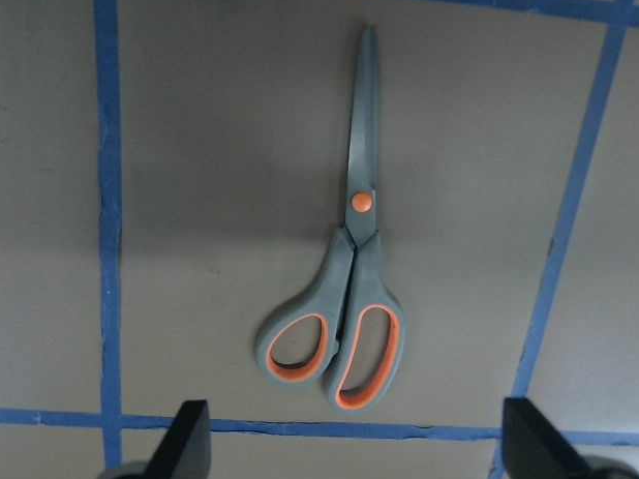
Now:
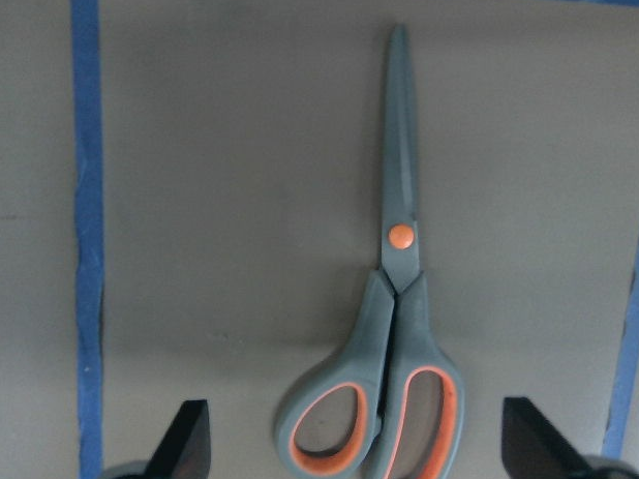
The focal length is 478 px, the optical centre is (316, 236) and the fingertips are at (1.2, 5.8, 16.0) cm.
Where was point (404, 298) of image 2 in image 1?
[361, 251]
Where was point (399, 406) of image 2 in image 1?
[353, 333]
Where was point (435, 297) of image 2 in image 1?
[387, 250]
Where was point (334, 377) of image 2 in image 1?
[303, 308]
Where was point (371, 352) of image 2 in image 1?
[333, 291]
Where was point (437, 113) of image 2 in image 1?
[398, 103]
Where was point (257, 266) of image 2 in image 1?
[245, 219]
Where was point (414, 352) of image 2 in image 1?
[367, 293]
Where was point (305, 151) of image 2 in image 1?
[286, 129]
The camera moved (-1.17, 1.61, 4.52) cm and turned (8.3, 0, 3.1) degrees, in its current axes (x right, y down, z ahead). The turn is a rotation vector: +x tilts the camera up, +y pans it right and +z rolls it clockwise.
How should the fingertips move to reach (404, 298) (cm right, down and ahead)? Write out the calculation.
Match in image 1: (361, 251)
Lens distortion: small
With the camera's turn undone = (361, 251) rotated by (-8.3, 0, -3.1) degrees = (364, 319)
Shift in x = 364 - 404 = -40 px
Pixels from centre = 364 - 316 = 48 px
Depth = (focal length · move right - pixels from centre · move ahead) / shift = (478 · (-1.17) - 48 · 4.52) / (-40) = (-559.26 - 216.96) / (-40) = -776.22 / (-40) = 19.4 cm
Right of the camera = (x - centre x) · depth / focal length = (404 - 316) · 19.4 / 478 = 3.6 cm
Down from the camera = (y - centre y) · depth / focal length = (298 - 236) · 19.4 / 478 = 2.5 cm
Offset = (right, down, depth) - fingertips = (3.6, 2.5, 19.4) - (1.2, 5.8, 16.0) = (2.4, -3.3, 3.4) cm
Would the fingertips close on that exact spot? no
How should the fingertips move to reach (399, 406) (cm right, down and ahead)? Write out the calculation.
Match in image 1: (353, 333)
Lens distortion: small
With the camera's turn undone = (353, 333) rotated by (-8.3, 0, -3.1) degrees = (362, 406)
Shift in x = 362 - 399 = -37 px
Pixels from centre = 362 - 316 = 46 px
Depth = (focal length · move right - pixels from centre · move ahead) / shift = (478 · (-1.17) - 46 · 4.52) / (-37) = (-559.26 - 207.92) / (-37) = -767.18 / (-37) = 20.7 cm
Right of the camera = (x - centre x) · depth / focal length = (399 - 316) · 20.7 / 478 = 3.6 cm
Down from the camera = (y - centre y) · depth / focal length = (406 - 236) · 20.7 / 478 = 7.4 cm
Offset = (right, down, depth) - fingertips = (3.6, 7.4, 20.7) - (1.2, 5.8, 16.0) = (2.4, 1.6, 4.7) cm
Would the fingertips close on that exact spot? no
